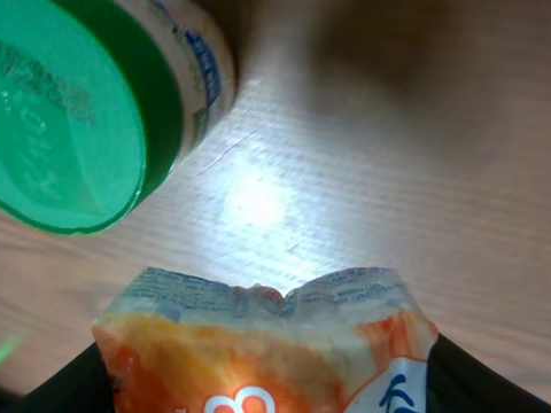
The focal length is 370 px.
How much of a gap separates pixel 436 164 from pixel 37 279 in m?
0.259

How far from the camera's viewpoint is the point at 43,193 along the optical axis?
0.103 meters

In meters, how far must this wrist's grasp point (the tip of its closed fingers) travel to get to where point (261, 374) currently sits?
0.026

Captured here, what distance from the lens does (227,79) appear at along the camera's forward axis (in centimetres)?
14.3

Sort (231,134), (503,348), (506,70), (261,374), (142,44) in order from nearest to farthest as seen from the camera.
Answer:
(261,374) → (142,44) → (506,70) → (231,134) → (503,348)

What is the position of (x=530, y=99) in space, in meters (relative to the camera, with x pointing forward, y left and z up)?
(0.145, -0.097, 0.041)

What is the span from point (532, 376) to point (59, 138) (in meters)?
0.256

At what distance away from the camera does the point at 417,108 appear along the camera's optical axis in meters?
0.154

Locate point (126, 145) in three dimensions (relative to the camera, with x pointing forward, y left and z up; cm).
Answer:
(9.2, 3.8, 1.6)

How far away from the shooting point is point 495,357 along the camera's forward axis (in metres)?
0.209

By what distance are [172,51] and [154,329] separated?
7.7cm

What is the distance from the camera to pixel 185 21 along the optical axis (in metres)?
0.120

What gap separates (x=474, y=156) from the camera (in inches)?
6.27

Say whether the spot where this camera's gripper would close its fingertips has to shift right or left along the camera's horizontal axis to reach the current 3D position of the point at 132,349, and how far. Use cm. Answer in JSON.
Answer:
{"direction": "left", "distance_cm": 2.2}

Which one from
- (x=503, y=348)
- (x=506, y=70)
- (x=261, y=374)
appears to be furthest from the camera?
(x=503, y=348)

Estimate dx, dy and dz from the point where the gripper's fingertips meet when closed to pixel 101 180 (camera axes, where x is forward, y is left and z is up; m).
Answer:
(0.004, 0.042, 0.041)

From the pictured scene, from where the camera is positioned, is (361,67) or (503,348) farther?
(503,348)

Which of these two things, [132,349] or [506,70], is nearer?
[132,349]

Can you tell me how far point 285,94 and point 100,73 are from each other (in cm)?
8.9

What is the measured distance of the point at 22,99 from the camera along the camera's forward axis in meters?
0.089

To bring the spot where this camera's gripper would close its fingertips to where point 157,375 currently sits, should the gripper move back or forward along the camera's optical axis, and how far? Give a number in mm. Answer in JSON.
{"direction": "back", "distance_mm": 25}

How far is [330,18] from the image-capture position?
14.3cm

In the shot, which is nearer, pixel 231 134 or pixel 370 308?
pixel 370 308

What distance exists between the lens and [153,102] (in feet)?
0.304

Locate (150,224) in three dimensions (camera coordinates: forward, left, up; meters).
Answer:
(0.208, 0.071, -0.010)

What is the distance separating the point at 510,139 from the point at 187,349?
150mm

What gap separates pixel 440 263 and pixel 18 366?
34.5 cm
